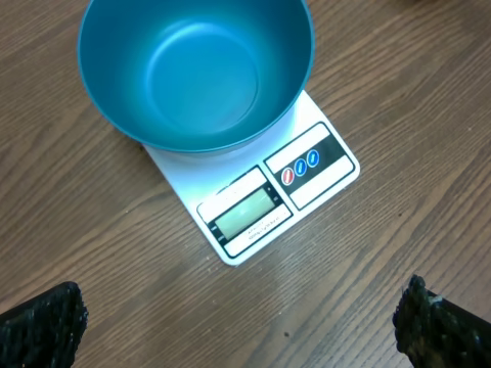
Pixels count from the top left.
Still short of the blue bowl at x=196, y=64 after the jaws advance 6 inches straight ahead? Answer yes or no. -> Yes
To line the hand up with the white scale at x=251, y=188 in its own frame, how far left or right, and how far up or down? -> Right 0.2 inches; down 2.4 inches
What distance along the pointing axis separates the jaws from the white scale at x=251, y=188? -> 7.6 inches
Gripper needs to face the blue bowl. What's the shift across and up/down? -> Left 1.8 inches; up 1.5 inches
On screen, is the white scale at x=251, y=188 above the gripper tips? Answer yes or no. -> Yes
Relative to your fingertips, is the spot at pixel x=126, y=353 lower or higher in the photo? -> Lower
